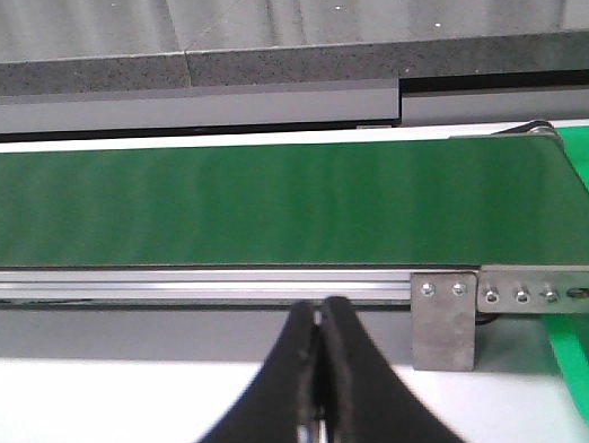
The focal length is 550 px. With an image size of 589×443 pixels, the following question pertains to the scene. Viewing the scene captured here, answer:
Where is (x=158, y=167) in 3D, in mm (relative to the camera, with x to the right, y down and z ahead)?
(-100, -40, 412)

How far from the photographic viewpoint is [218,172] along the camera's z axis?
398 mm

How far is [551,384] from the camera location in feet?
0.99

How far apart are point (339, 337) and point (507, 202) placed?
26.3 centimetres

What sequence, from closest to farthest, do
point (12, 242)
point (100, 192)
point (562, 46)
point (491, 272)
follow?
point (491, 272) < point (12, 242) < point (100, 192) < point (562, 46)

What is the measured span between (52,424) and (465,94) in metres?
0.48

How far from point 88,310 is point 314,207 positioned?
178mm

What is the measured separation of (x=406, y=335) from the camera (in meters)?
0.34

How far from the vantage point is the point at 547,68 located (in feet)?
1.75

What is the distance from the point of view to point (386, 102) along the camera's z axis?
0.59 metres

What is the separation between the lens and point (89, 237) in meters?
0.34

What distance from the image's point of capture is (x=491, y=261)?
0.931 feet

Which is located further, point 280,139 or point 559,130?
point 280,139

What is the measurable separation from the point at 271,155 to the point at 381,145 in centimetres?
8.3

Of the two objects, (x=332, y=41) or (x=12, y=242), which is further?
(x=332, y=41)

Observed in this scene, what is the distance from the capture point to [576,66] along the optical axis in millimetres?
528

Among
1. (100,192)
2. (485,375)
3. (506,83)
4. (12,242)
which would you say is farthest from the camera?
(506,83)

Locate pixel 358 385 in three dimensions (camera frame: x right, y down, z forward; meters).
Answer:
(0.009, 0.023, 0.081)

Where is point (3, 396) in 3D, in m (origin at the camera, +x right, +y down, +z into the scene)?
(-0.170, 0.102, 0.342)

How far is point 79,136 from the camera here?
65.8 cm

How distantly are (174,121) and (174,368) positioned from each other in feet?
1.18

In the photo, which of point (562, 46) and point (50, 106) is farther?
point (50, 106)

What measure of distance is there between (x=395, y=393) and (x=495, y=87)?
0.57 meters
